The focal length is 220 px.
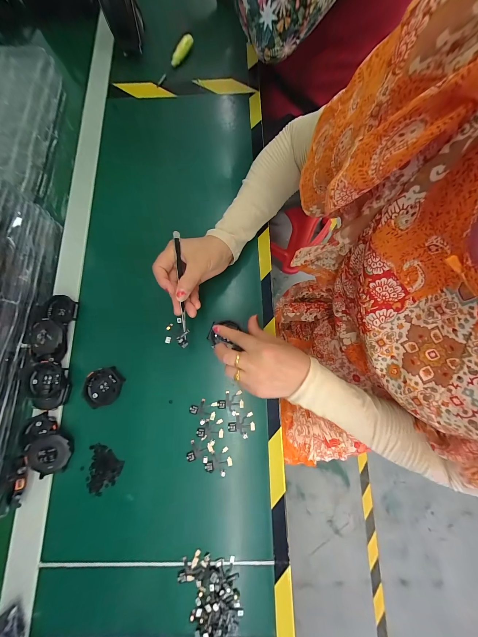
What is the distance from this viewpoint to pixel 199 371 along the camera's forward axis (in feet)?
1.17

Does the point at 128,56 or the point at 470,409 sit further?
the point at 128,56

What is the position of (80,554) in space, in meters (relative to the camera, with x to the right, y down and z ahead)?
(-0.193, 0.288, 0.274)

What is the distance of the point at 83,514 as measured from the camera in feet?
0.93

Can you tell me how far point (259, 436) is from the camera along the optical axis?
296mm

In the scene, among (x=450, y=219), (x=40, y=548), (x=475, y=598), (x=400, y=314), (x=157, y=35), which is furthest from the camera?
(x=475, y=598)

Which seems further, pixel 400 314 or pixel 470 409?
pixel 400 314

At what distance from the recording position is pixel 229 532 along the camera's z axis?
0.27m

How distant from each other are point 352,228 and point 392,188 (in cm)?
4.8

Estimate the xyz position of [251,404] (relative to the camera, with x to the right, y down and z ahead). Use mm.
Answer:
(17, 117, 306)

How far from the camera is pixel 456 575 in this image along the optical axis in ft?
2.77

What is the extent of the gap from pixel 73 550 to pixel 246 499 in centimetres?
22.0

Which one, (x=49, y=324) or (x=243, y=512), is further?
(x=49, y=324)

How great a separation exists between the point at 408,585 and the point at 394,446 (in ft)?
3.70

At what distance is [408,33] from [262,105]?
0.38 meters

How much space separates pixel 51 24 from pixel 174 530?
104.1 cm

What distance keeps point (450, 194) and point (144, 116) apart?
1.772 ft

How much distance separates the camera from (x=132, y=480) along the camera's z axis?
28.9cm

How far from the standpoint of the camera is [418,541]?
2.853ft

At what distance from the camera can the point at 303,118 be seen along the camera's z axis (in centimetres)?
31.6

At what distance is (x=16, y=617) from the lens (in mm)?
252

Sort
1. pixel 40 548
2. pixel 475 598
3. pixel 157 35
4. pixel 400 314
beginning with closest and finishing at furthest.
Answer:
1. pixel 400 314
2. pixel 40 548
3. pixel 157 35
4. pixel 475 598

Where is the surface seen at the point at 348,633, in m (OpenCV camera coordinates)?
(0.419, 1.203, 0.859)
